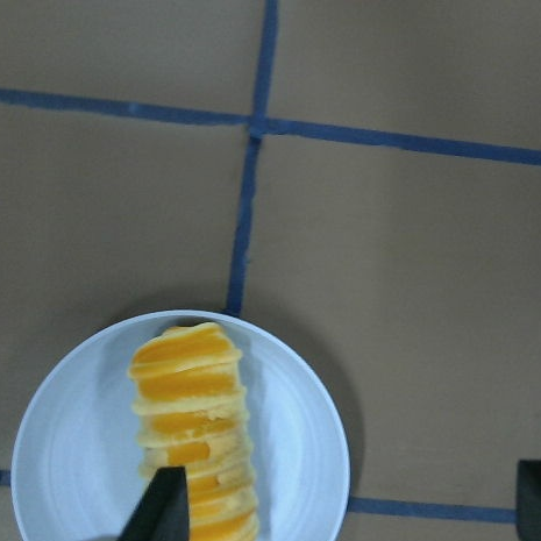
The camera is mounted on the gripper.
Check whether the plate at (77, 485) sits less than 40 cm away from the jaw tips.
yes
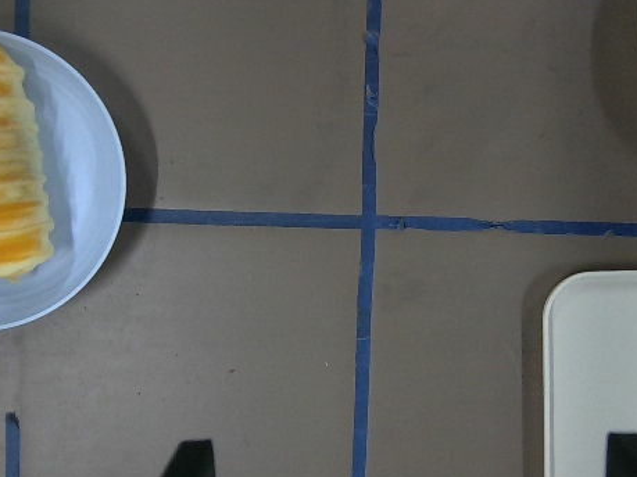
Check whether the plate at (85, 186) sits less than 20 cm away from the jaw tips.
no
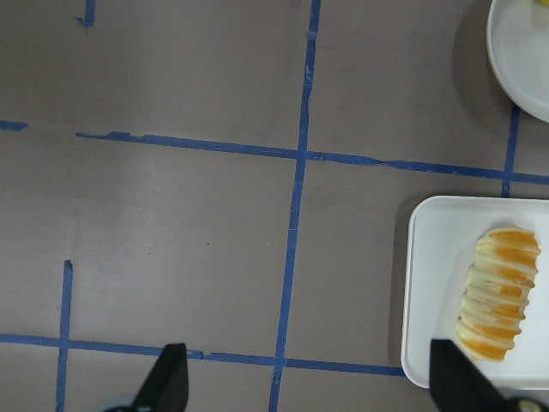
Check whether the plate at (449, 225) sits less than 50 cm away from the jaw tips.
yes
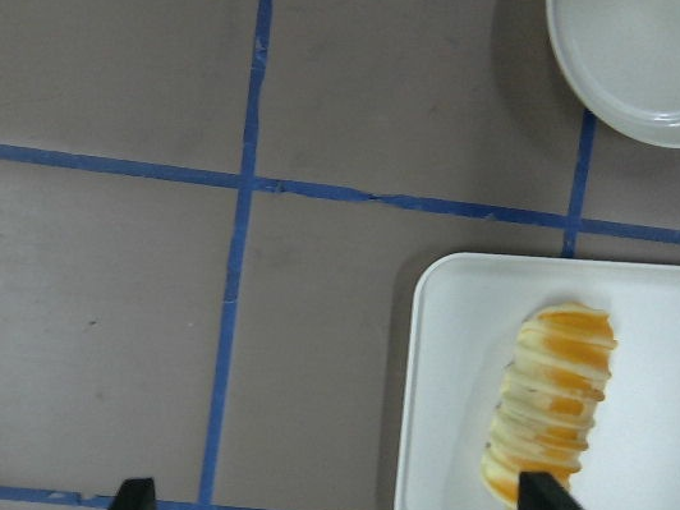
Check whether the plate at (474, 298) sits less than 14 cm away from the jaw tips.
no
